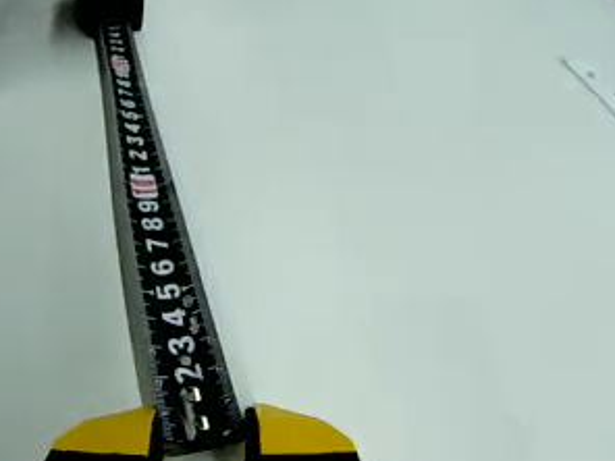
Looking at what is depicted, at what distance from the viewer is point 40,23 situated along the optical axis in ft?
0.859

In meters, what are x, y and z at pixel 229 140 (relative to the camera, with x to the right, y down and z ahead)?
(-0.037, -0.044, 0.207)

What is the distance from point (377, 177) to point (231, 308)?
0.092 metres

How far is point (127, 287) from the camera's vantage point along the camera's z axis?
15.0 cm

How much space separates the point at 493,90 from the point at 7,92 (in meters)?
0.315

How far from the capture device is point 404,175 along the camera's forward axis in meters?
0.206

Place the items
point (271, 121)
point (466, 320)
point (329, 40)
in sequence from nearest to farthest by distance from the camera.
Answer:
point (466, 320) < point (271, 121) < point (329, 40)

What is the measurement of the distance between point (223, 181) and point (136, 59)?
10.8cm

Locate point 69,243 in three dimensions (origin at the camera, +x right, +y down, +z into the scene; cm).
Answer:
(-9.3, 0.7, 15.6)

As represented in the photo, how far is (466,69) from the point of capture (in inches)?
11.16

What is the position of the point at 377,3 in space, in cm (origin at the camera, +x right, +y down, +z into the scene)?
(6.7, -18.6, 33.2)

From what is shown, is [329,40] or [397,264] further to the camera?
[329,40]

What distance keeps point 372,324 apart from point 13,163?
6.99 inches

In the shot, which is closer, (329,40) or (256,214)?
(256,214)

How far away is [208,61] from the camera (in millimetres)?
249

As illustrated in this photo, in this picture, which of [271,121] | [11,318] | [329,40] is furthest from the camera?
[329,40]

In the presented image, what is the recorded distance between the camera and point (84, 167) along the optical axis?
18.2cm

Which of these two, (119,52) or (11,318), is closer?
(11,318)

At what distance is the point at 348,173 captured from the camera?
201 millimetres

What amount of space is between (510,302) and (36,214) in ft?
0.664

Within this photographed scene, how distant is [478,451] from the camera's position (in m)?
0.132

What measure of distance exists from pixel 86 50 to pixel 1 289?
0.183 m

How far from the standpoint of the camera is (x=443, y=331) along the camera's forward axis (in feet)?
0.518
